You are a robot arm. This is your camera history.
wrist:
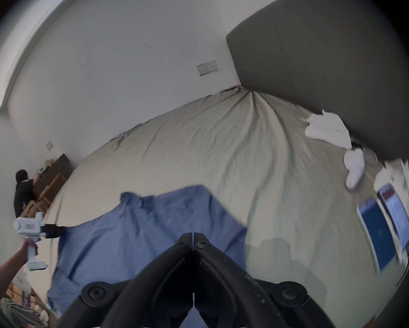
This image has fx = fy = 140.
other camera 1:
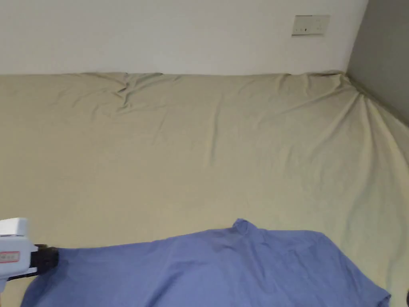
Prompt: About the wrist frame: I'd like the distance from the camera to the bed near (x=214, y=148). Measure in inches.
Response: About 18 inches from the camera.

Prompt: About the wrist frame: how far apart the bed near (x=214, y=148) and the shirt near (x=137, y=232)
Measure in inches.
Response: Estimated: 14 inches.

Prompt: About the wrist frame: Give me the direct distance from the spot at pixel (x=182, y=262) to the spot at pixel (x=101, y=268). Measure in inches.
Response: The distance is about 14 inches.

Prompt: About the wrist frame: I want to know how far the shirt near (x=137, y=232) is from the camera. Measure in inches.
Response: The shirt near (x=137, y=232) sits about 11 inches away.

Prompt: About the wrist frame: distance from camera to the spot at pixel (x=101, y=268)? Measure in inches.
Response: 9 inches.

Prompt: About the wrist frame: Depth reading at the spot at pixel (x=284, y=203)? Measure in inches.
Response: Roughly 9 inches from the viewpoint.

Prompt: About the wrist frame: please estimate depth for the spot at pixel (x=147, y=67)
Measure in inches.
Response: It's roughly 38 inches from the lens.

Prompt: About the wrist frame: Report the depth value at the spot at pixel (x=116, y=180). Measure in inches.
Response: I'd say 21 inches.

